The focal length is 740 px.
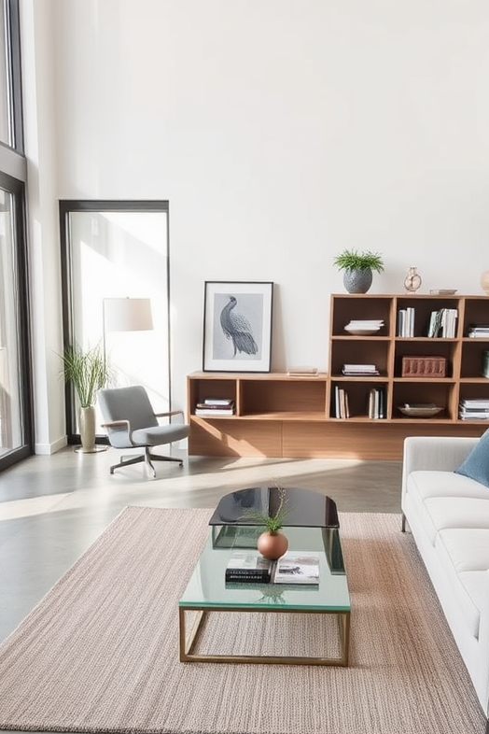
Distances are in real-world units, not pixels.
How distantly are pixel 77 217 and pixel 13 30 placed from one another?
5.40 ft

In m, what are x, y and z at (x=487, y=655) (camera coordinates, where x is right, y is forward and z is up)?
(0.79, 2.32, -0.93)

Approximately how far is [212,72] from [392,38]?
65.4 inches

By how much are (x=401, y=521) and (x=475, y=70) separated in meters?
4.32

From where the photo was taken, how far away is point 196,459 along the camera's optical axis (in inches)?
271

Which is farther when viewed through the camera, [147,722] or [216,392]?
[216,392]

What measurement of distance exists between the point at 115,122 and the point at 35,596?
4846 mm

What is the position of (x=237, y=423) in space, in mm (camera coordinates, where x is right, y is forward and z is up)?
(-62, 7056, -548)

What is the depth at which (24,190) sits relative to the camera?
6943mm

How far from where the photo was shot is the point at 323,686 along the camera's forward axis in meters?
2.81

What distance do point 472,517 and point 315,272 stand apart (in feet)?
12.6

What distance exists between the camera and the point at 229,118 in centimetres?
701

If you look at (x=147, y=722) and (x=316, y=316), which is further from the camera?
(x=316, y=316)

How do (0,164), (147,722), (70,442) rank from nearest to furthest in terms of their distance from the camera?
(147,722)
(0,164)
(70,442)

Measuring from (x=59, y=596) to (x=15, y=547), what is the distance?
87cm

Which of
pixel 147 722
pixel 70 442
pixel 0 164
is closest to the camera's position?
pixel 147 722

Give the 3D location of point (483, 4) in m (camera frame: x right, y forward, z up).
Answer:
(2.16, 6.79, 3.24)

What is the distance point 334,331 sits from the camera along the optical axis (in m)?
6.90

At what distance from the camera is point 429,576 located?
3.74 m

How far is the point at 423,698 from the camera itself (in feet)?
8.93

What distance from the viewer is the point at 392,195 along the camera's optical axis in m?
6.95

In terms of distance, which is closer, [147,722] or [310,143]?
[147,722]

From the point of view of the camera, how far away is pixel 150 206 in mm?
7176
